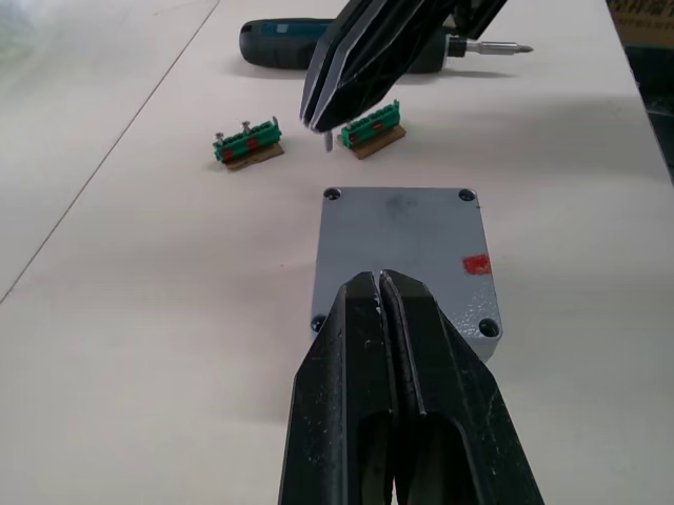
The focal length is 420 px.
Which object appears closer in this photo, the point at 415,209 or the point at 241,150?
the point at 415,209

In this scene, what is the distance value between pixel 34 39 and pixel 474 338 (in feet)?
1.718

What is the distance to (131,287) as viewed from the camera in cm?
24.6

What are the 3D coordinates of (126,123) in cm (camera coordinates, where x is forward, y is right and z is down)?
(33.6, -17.1, -10.4)

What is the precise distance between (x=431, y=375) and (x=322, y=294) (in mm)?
102

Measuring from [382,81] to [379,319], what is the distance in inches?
4.69

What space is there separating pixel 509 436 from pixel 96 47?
49.9 centimetres

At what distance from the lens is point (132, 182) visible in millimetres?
297

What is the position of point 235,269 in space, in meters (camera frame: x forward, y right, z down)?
(0.248, -0.060, 0.011)

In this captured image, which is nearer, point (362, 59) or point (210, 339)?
point (362, 59)

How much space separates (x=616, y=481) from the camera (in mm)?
173

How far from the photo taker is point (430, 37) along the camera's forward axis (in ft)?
0.524

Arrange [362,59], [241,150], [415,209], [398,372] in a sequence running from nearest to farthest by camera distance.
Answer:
[398,372] < [362,59] < [415,209] < [241,150]

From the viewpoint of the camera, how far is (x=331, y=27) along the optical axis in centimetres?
15.7

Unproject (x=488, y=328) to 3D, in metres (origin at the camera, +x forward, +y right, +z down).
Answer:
(0.154, 0.057, 0.029)

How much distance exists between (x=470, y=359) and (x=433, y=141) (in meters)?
0.259

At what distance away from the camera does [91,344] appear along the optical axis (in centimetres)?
22.6

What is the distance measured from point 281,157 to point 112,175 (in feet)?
0.413

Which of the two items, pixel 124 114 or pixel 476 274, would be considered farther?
pixel 124 114

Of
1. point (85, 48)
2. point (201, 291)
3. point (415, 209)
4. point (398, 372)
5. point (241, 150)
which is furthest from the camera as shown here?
point (85, 48)

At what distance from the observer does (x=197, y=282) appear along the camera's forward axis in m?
0.244

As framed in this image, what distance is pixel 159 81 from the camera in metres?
0.370

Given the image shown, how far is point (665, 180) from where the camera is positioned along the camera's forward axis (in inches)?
10.70
